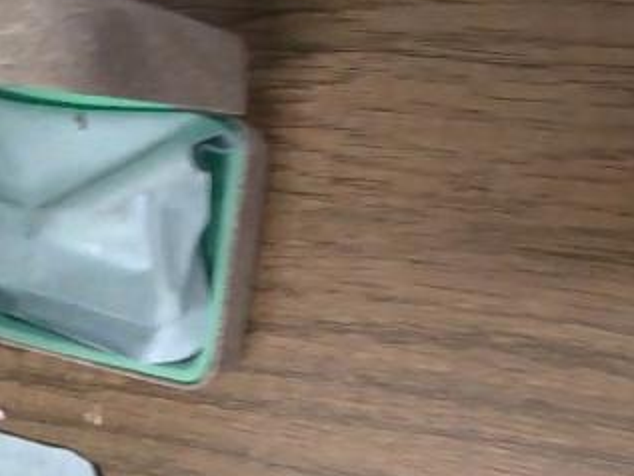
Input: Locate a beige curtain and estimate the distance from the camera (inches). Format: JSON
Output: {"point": null, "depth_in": null}
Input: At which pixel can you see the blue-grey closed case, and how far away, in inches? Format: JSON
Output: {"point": null, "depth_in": null}
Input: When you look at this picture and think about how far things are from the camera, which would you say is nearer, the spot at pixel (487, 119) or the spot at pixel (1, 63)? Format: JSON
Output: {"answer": "spot at pixel (1, 63)"}
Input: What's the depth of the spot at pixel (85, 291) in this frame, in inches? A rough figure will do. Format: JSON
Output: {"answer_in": 8}
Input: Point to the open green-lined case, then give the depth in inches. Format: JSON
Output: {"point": [235, 241], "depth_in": 7}
